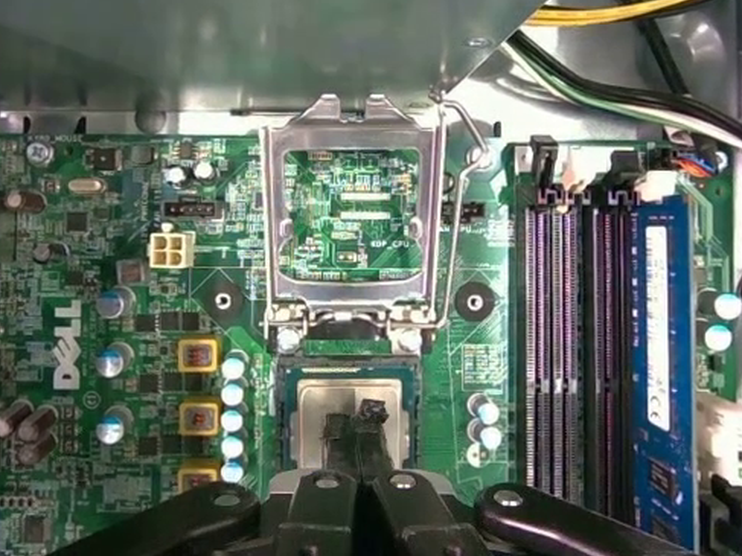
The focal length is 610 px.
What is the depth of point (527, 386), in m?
0.18
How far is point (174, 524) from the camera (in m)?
0.09
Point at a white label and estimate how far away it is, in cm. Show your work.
Location: (658, 320)
Opposite edges: (656, 226), (659, 427)
Size in pixels = sqrt((659 - 656)**2 + (427 - 226)**2) = 201 px
Actual size ~ 5.3 cm
Distance from the camera = focal length * actual size / size in pixels = 610 * 5.3 / 201 = 16.1 cm
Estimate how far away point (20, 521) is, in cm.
17.6
